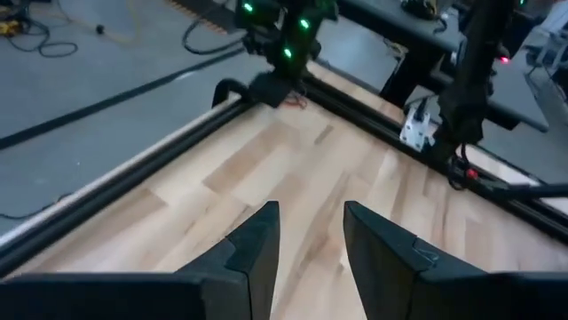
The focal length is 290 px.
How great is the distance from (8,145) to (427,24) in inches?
70.43

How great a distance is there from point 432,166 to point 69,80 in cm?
202.5

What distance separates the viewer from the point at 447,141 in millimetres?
566

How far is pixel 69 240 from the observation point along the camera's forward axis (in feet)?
0.999

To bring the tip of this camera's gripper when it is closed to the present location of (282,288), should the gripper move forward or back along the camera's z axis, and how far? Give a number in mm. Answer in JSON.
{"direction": "forward", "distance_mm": 226}

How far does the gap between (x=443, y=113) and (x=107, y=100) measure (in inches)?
70.23

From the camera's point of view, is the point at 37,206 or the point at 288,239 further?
the point at 37,206

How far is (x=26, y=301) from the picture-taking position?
0.116ft

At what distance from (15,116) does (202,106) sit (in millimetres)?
946

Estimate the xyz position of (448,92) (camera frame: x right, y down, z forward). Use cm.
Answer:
(29.8, -13.0, 52.4)

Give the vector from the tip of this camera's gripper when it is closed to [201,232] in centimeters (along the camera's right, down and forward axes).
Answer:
(-11.5, 6.6, 24.5)

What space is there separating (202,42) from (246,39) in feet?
7.638

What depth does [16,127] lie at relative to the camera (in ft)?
4.534

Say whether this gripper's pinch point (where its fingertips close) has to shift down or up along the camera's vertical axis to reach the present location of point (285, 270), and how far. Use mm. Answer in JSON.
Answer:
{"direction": "down", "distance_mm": 112}

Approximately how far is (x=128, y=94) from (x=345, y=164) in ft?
5.595

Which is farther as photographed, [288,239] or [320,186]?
[320,186]

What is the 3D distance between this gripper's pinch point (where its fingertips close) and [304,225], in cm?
30.5

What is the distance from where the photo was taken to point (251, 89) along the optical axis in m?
0.472

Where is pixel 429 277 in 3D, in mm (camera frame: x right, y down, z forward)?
(28, 22, 55)

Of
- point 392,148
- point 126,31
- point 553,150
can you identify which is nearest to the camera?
point 392,148

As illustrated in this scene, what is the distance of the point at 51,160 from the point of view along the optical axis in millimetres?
1312

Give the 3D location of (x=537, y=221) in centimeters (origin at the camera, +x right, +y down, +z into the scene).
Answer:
(48.8, 11.4, 55.3)

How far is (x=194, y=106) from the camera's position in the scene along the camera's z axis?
1.878 meters

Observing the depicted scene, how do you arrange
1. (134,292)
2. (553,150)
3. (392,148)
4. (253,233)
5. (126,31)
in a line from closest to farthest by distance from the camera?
(134,292) < (253,233) < (392,148) < (126,31) < (553,150)

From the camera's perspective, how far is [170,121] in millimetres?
1715

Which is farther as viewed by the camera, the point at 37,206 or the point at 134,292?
the point at 37,206

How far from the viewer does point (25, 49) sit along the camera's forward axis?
179.5cm
